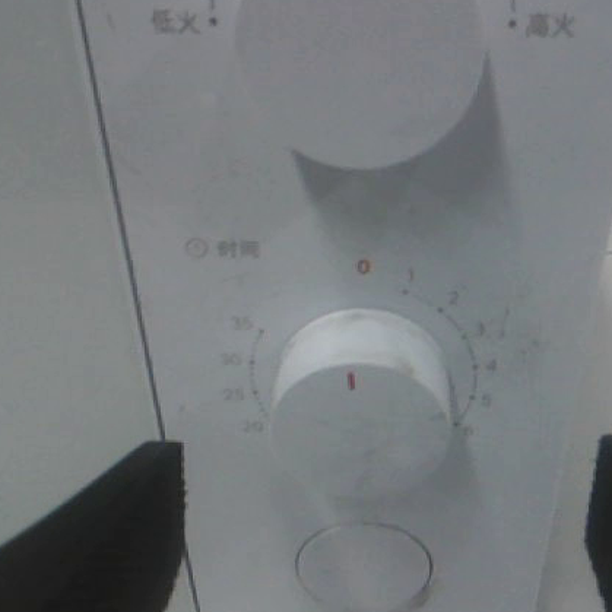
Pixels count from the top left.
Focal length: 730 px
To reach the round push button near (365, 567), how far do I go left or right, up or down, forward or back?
Left 0.2 inches; down 2.5 inches; forward 2.2 inches.
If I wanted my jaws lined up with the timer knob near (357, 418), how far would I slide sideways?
Left 0.2 inches.
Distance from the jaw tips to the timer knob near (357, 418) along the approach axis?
Approximately 1.1 inches.
